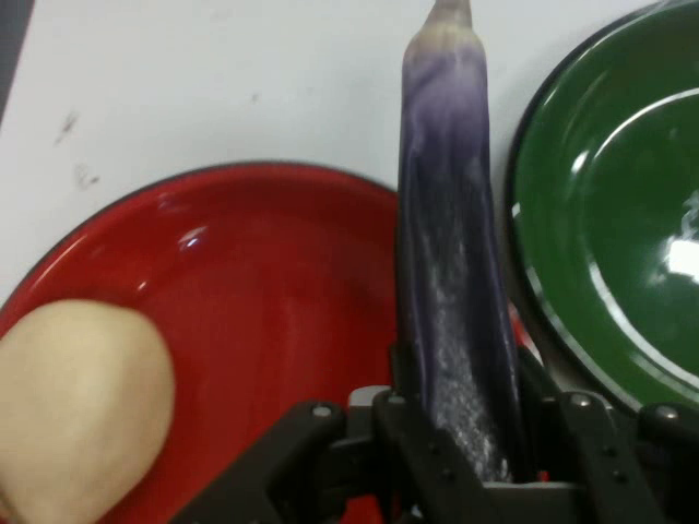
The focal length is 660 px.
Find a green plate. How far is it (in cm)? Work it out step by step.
Position in the image: (613, 251)
Edges: (603, 33), (603, 386)
Size in the image = 386 - 33 = 353 px
Actual size ≈ 14.9 cm
Depth = focal length × actual size / size in the image = 660 × 14.9 / 353 = 27.9 cm
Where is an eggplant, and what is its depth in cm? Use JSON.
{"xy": [452, 284], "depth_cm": 17.0}
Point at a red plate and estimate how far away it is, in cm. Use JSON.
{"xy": [272, 295], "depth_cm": 30.6}
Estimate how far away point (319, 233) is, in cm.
30.5
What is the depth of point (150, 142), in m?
0.34
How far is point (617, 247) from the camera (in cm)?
29.0
